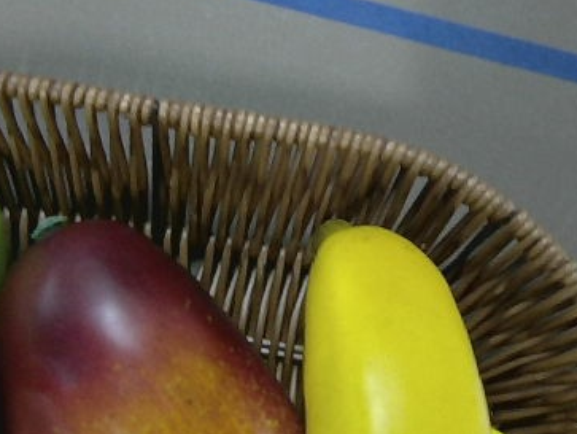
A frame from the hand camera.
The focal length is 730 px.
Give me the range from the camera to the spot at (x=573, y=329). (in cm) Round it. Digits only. 21
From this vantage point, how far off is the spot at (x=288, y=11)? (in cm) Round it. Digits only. 25
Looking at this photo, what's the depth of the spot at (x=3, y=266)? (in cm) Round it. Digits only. 21
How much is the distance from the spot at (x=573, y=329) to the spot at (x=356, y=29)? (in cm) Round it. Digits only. 12
